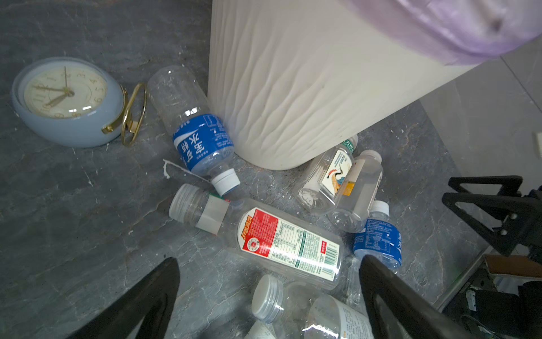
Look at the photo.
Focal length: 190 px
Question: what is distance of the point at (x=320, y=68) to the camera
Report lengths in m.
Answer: 0.130 meters.

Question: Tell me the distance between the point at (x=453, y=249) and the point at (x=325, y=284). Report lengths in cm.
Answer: 40.6 centimeters.

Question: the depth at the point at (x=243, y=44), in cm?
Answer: 15.2 centimeters.

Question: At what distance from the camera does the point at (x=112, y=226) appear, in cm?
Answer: 20.7 centimeters.

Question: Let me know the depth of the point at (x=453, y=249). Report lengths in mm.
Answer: 424 millimeters.

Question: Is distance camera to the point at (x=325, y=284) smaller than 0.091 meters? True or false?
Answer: False.

